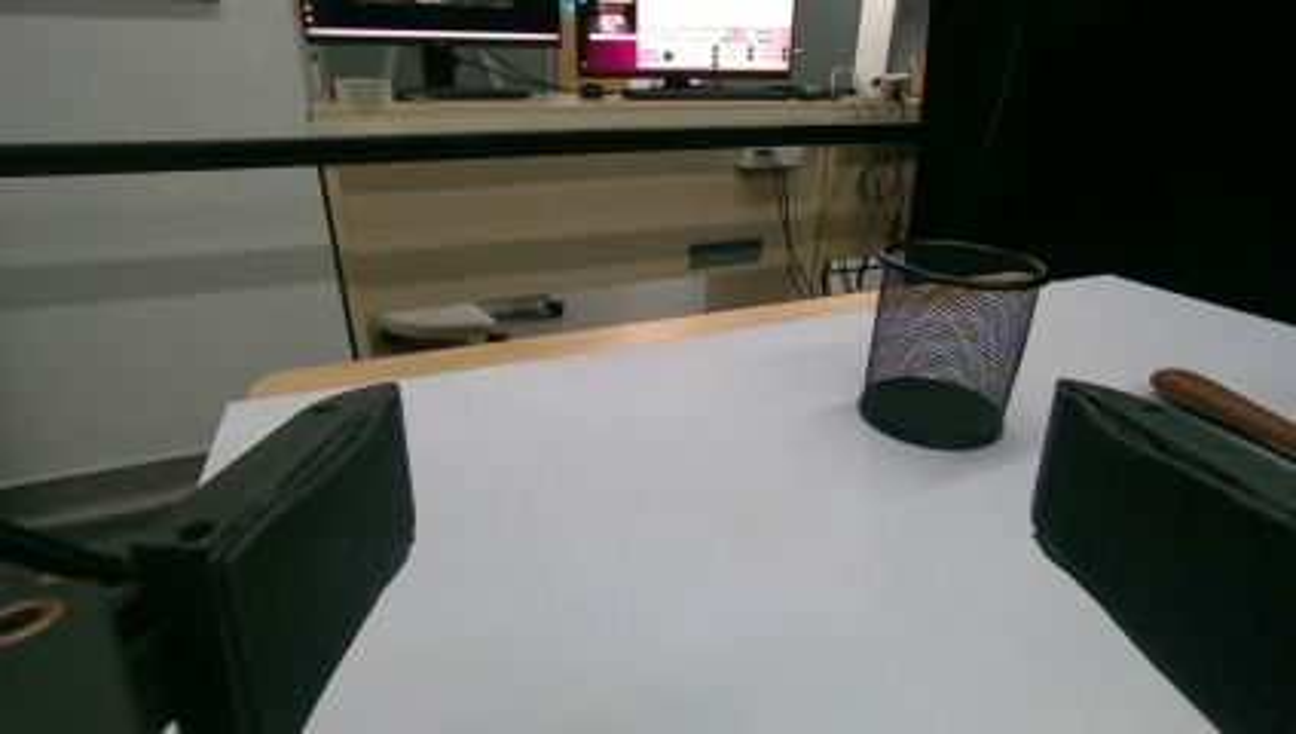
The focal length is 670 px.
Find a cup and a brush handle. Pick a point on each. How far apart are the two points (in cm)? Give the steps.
Cup: at (952, 347), depth ≈ 34.7 cm
Brush handle: at (1221, 405), depth ≈ 39.1 cm
Difference across the image ≈ 18.4 cm
Depth difference = 39.1 - 34.7 = 4.4 cm
Total distance = √(difference across the image² + depth difference²) = √(18.4² + 4.4²) = 18.9 cm
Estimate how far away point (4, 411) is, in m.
1.215
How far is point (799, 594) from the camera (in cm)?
26.6
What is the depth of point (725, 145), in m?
1.242
